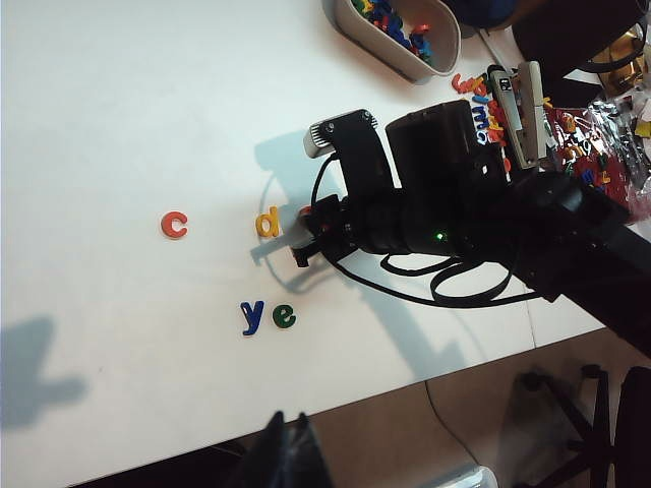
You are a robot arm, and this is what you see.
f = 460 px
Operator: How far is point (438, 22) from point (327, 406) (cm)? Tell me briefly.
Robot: A string stretched from point (438, 22) to point (327, 406) would measure 52.2 cm.
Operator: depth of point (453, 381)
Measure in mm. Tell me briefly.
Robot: Point (453, 381) has a depth from the camera of 1647 mm.
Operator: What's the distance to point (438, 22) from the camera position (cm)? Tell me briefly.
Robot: From where the picture was taken, point (438, 22) is about 63.8 cm away.
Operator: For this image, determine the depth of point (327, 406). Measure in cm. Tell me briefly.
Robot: Along the camera's viewing axis, point (327, 406) is 48.2 cm out.
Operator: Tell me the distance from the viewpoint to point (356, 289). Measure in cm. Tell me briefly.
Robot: In this image, the depth of point (356, 289) is roughly 52.7 cm.
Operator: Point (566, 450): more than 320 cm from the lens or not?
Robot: No.
